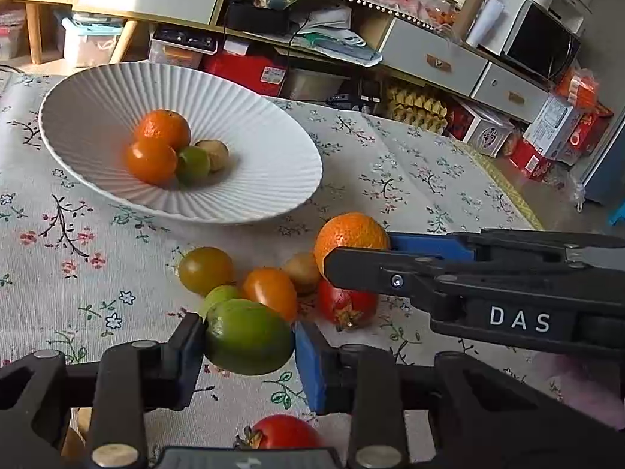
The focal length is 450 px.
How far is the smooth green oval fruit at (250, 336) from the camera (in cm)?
15.0
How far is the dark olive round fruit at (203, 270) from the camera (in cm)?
26.2
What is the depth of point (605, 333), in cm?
9.6
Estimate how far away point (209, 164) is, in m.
0.319
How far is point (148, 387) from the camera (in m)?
0.098
